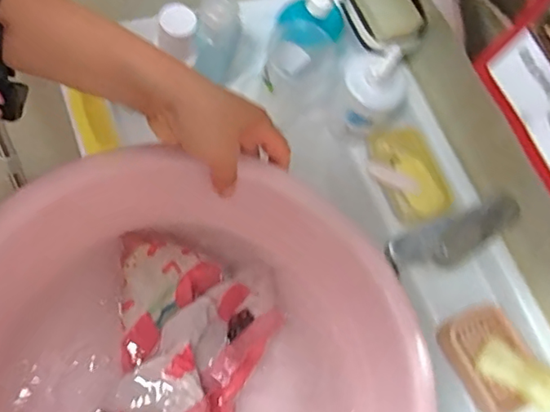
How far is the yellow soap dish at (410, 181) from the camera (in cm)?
72.6
